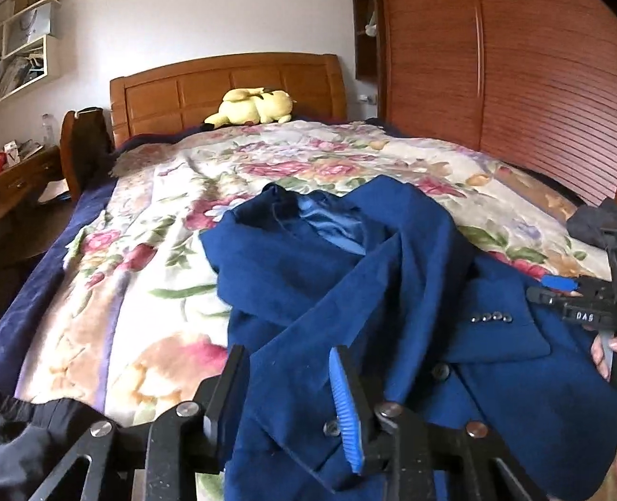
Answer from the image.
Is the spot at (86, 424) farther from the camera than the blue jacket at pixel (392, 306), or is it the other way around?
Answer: the blue jacket at pixel (392, 306)
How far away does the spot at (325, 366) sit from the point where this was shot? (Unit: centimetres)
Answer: 23.4 centimetres
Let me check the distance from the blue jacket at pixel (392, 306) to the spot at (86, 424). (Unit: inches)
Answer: 12.1 inches
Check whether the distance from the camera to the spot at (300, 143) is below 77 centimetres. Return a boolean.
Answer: false
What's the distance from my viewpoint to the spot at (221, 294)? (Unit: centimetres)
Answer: 31.0 centimetres
